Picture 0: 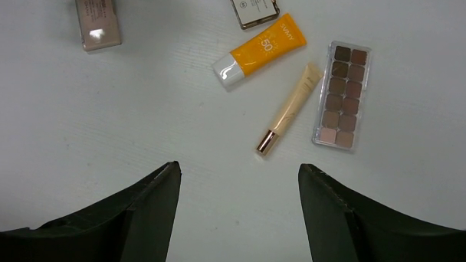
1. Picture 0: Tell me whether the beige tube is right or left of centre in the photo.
right
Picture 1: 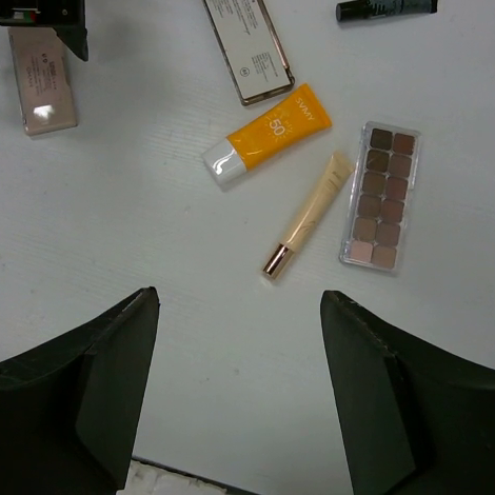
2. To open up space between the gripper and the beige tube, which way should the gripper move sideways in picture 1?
left
